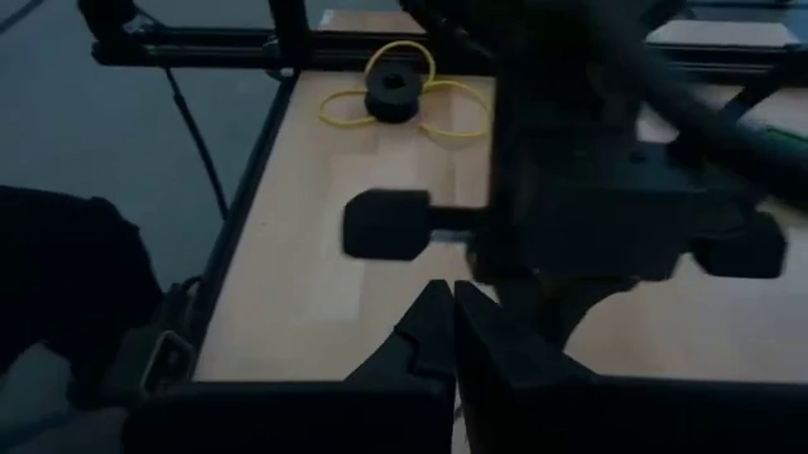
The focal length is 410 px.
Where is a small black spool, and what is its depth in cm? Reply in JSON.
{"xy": [394, 81], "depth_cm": 48.2}
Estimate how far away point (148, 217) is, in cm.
129.1
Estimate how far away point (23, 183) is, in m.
1.38
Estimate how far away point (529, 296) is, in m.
0.19
